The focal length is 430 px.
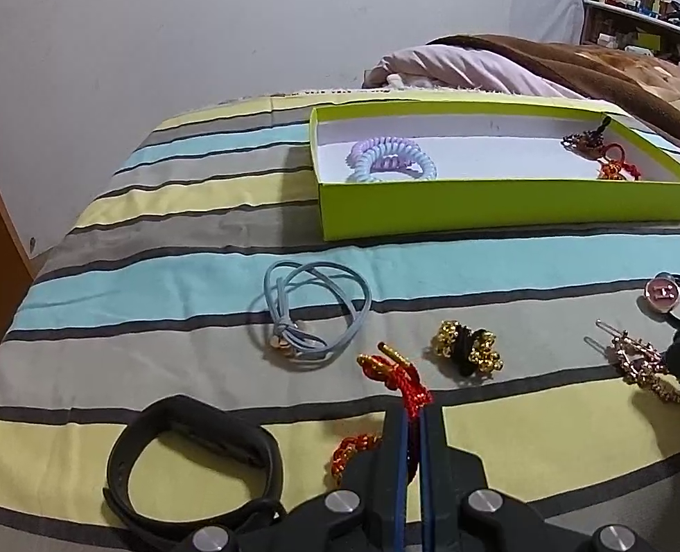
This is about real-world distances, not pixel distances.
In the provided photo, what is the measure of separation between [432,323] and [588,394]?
0.074 metres

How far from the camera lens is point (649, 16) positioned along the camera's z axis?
1.502 m

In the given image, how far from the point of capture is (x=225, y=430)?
0.133 metres

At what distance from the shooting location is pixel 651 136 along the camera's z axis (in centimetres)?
37.5

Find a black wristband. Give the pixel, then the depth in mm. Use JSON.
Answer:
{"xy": [194, 471], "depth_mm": 135}

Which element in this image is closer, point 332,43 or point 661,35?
point 332,43

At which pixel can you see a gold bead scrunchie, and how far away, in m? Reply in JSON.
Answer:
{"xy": [468, 350], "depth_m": 0.157}

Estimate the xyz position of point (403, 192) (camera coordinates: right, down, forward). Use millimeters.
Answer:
(32, -43, 213)

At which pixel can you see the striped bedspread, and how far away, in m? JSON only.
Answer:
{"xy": [141, 273], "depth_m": 0.222}

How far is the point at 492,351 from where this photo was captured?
0.546 feet

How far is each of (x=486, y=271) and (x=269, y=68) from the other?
123.4cm

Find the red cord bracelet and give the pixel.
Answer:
(395, 377)

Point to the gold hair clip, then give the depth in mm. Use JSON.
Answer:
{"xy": [647, 367], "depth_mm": 148}

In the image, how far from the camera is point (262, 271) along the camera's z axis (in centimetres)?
21.6

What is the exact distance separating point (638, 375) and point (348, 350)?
0.127 metres

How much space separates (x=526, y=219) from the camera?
231 millimetres

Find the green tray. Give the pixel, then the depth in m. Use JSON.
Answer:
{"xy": [508, 201], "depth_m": 0.222}

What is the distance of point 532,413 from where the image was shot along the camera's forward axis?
142mm

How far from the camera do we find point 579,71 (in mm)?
615

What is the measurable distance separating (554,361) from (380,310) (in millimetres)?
80

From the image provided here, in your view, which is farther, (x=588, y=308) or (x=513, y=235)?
(x=513, y=235)

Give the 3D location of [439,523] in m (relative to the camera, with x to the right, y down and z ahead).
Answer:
(0.018, 0.047, 0.069)

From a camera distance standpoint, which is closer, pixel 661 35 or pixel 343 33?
pixel 343 33
